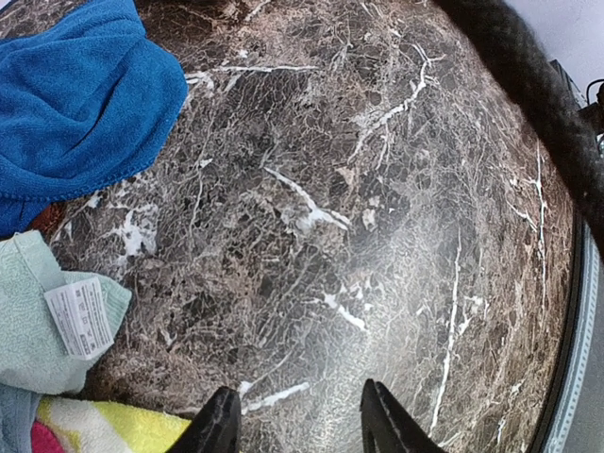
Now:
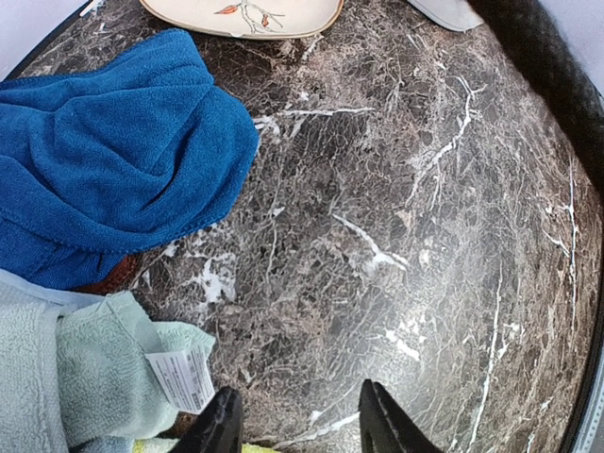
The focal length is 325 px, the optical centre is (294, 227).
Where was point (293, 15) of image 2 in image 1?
out of view
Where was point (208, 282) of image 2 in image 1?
[128, 234]
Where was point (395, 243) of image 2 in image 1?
[335, 201]
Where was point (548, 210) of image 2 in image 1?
[513, 182]
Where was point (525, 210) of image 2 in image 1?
[486, 179]
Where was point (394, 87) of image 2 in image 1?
[341, 48]
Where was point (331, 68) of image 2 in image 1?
[275, 29]
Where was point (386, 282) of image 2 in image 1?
[324, 241]
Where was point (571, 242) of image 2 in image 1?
[539, 217]
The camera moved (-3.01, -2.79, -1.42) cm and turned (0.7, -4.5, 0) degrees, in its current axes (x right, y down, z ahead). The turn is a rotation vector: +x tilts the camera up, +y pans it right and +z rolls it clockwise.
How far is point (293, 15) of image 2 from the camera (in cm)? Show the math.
In image 1: out of view, so can't triangulate
Depth by eye ≈ 24.9 cm
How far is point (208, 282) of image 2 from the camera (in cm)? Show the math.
In image 1: (128, 234)
Lens distortion: too large to triangulate
Depth by eye ≈ 19.6 cm
